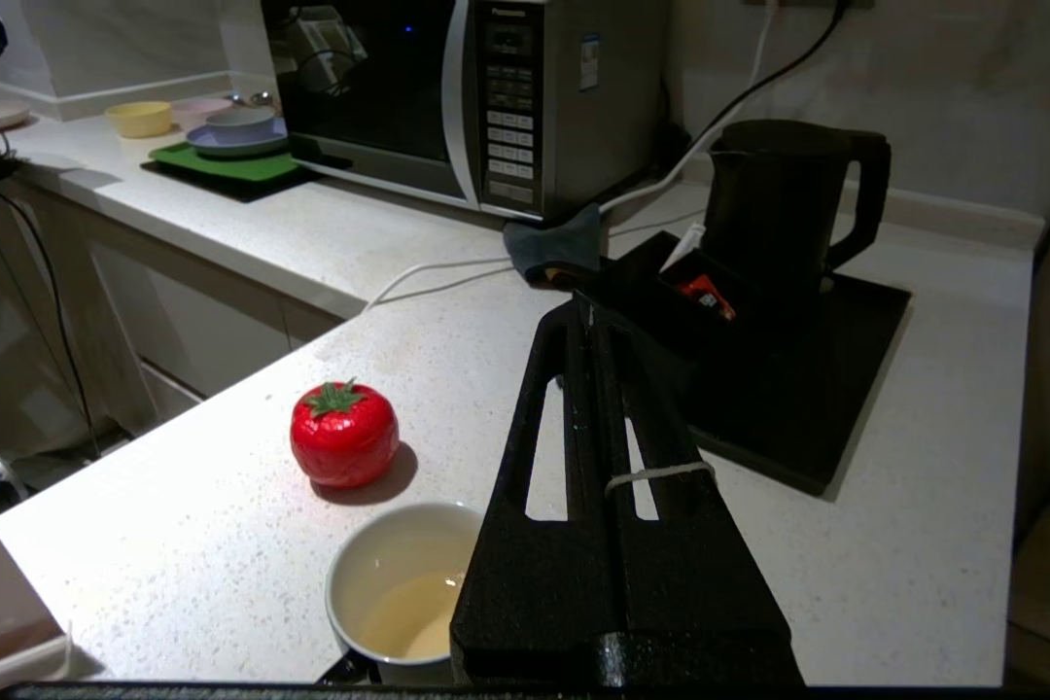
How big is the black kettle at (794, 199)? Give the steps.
Physical size ≈ 16.9 cm
Endpoints: (779, 301), (806, 123)
Size in the image = sqrt((806 - 779)^2 + (301 - 123)^2) = 180 px
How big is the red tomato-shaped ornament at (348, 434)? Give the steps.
Physical size ≈ 7.4 cm
Endpoints: (290, 438), (397, 431)
Size in the image = sqrt((397 - 290)^2 + (438 - 431)^2) = 107 px
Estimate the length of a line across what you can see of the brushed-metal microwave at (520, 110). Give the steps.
Physical size ≈ 56.2 cm
Endpoints: (284, 110), (659, 110)
Size in the image = 659 - 284 = 375 px
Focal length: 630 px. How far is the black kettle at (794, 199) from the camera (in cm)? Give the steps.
Distance from the camera = focal length * physical size / size in the image = 630 * 16.9 / 180 = 59.1 cm
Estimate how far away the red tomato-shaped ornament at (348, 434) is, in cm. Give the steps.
Distance from the camera = focal length * physical size / size in the image = 630 * 7.4 / 107 = 43.6 cm
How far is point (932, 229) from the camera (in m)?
0.86
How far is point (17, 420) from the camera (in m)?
1.43
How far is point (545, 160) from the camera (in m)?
0.75
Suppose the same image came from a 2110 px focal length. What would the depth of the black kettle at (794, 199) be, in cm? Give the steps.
Distance from the camera = focal length * physical size / size in the image = 2110 * 16.9 / 180 = 198.1 cm
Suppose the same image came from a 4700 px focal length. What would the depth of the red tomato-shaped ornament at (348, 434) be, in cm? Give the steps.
Distance from the camera = focal length * physical size / size in the image = 4700 * 7.4 / 107 = 325.0 cm
